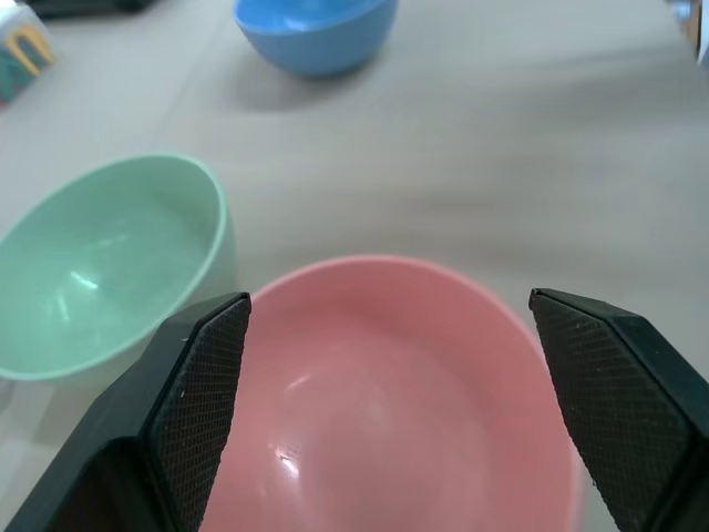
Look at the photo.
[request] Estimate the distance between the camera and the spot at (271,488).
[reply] 18.4 cm
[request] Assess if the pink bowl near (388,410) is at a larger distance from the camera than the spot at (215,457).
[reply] yes
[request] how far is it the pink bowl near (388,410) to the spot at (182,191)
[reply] 16.8 cm
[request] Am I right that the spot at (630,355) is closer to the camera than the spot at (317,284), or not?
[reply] yes
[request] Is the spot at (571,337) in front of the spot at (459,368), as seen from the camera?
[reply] yes
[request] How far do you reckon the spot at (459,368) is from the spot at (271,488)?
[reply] 9.4 cm
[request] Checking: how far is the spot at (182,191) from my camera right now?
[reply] 25.2 cm
